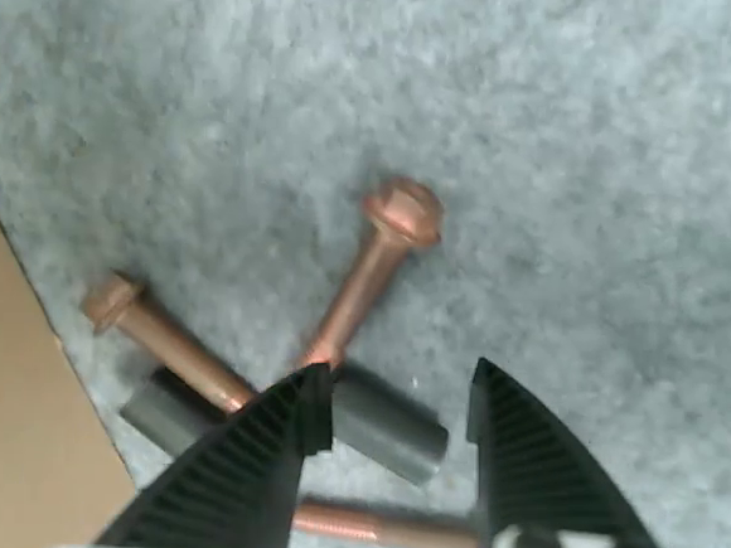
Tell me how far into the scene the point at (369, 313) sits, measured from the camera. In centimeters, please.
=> 15.5
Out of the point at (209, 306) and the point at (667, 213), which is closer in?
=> point at (667, 213)
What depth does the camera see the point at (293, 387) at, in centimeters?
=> 11.8
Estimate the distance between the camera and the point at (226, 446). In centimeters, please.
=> 9.9
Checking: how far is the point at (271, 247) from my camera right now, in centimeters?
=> 15.2
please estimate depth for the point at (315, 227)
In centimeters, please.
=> 14.9
